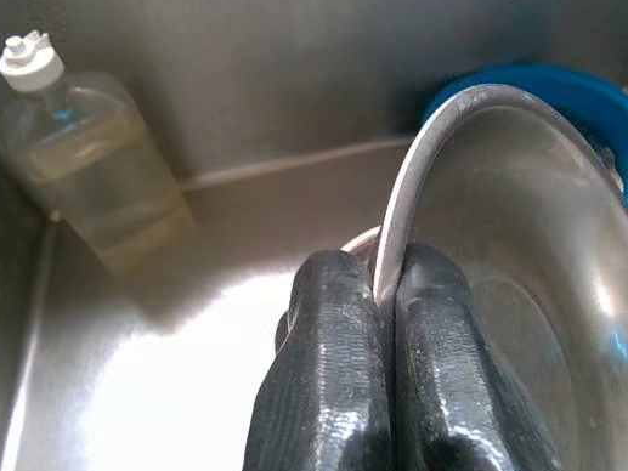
<question>Would you say the small bottle at pixel (88,162) is behind the surface at (492,205), depth-wise, from the camera's view?</question>
<answer>Yes</answer>
<question>Check whether the surface at (34,368) lies at a greater depth than the surface at (372,361).</question>
<answer>Yes</answer>
<question>Straight-line distance, the surface at (492,205) to the small bottle at pixel (88,162)? A rough figure will do. Spell it out.</question>
<answer>Two hundred thirty-four millimetres</answer>
<question>Given the surface at (581,333) and the surface at (335,28), return the one farther from the camera.</question>
<answer>The surface at (335,28)</answer>
<question>What's the depth of the surface at (11,78) in this frame? A rough figure will do. Spell it out.</question>
<answer>Two hundred forty-eight millimetres</answer>
<question>Guess how far the surface at (122,356) is from the lens. A rough figure will do. Spell it out.</question>
<answer>Three hundred twenty-four millimetres</answer>
